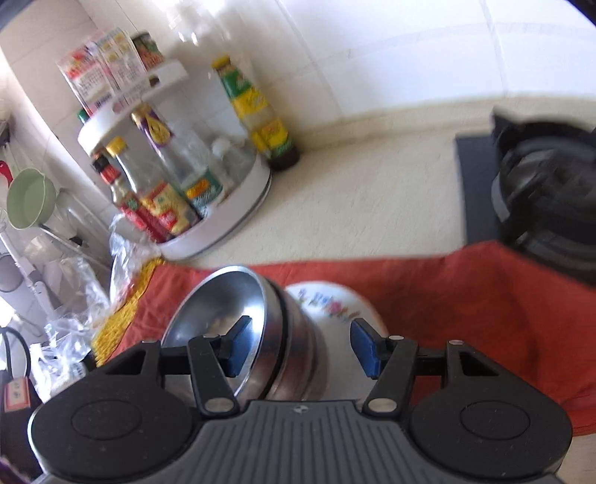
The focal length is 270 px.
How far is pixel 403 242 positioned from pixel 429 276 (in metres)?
0.062

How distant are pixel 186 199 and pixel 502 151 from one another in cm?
47.6

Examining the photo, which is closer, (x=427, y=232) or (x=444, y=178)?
(x=427, y=232)

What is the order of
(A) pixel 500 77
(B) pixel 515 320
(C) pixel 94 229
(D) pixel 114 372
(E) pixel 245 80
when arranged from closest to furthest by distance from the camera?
(D) pixel 114 372
(B) pixel 515 320
(A) pixel 500 77
(E) pixel 245 80
(C) pixel 94 229

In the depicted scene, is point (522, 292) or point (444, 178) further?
point (444, 178)

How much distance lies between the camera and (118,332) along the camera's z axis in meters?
0.438

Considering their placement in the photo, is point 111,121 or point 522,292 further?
point 111,121

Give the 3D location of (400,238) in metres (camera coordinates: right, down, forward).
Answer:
(0.115, -0.022, 0.300)

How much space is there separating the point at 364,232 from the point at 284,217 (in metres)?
0.150

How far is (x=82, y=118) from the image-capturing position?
0.380 meters

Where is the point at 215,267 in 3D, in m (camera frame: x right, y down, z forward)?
(-0.136, 0.016, 0.438)

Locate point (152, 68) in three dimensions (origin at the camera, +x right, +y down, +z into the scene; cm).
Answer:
(-23.6, -30.5, 32.5)

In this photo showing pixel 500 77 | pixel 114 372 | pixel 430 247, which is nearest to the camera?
pixel 114 372

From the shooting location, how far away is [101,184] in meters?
0.507

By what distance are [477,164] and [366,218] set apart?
17.8cm

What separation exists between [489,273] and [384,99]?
0.377 m

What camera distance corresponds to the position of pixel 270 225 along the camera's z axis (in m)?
0.442

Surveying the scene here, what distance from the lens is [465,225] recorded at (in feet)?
0.861

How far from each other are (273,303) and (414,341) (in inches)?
2.94

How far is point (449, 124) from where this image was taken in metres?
0.399

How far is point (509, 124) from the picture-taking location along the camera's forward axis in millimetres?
235

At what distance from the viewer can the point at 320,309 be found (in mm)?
246

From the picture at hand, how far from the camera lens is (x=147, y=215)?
0.448 m
